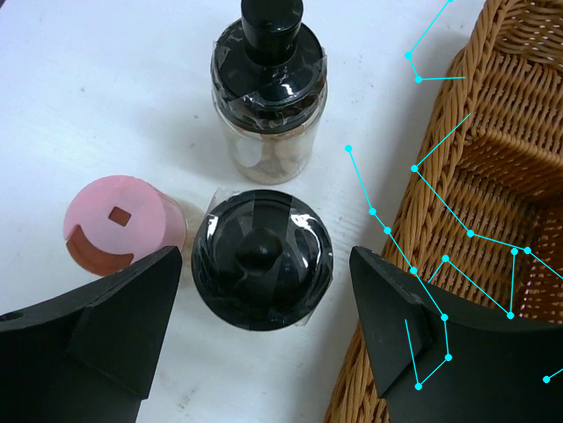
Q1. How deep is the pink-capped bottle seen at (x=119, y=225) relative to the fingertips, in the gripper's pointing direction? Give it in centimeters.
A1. About 1 centimetre.

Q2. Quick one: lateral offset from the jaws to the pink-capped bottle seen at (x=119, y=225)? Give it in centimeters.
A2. Left by 6 centimetres.

